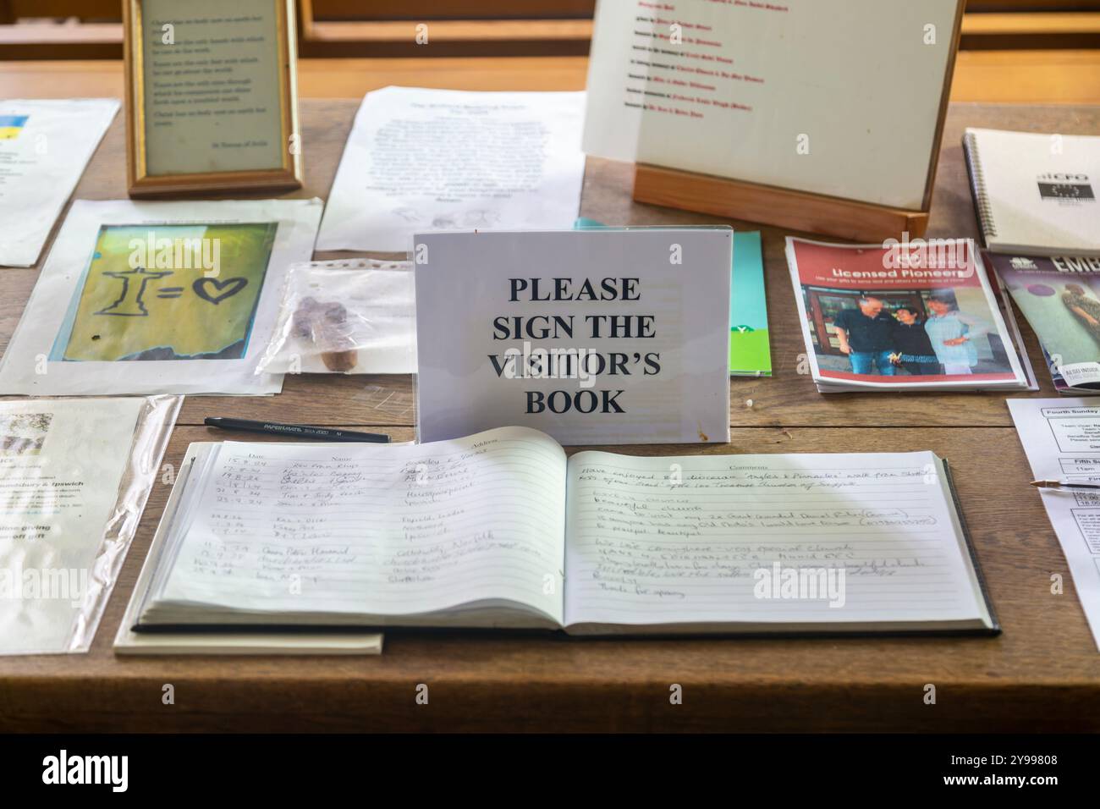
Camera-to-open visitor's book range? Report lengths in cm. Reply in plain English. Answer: Somewhere near 97.6 cm.
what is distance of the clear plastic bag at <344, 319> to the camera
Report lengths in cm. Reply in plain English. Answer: 117.3 cm, roughly.
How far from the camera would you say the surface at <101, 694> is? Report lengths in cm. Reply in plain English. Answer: Approximately 92.2 cm.
